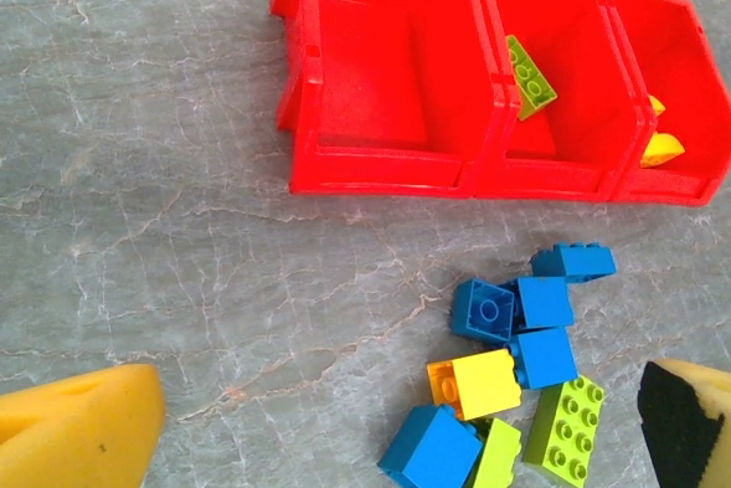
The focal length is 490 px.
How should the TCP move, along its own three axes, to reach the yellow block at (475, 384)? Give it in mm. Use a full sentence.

In the end effector's frame, the offset from the fingertips to the yellow block at (475, 384) is 44 mm right, 134 mm down and 131 mm forward.

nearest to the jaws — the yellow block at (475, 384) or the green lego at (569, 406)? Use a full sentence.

Of the yellow block at (475, 384) and the green lego at (569, 406), the one closer to the gripper's fingertips is the yellow block.

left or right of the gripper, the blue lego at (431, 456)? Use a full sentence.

To center on the blue lego at (431, 456), the arm must translate right.

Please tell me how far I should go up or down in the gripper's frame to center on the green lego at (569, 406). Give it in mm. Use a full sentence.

In the gripper's own frame, the vertical correction needed to align with the green lego at (569, 406) is 169 mm down.

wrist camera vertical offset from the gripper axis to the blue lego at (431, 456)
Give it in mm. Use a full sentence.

In the tool frame, the up-or-down offset from the tool line to the blue lego at (431, 456) is 148 mm down.

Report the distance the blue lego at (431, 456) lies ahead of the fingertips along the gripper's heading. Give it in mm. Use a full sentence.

Along where the gripper points, the separation between its tips and the blue lego at (431, 456) is 96 mm.

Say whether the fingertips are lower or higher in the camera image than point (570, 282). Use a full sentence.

In the camera image, the fingertips appear lower than point (570, 282).

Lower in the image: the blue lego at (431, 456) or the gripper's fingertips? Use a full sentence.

The blue lego at (431, 456) is lower in the image.

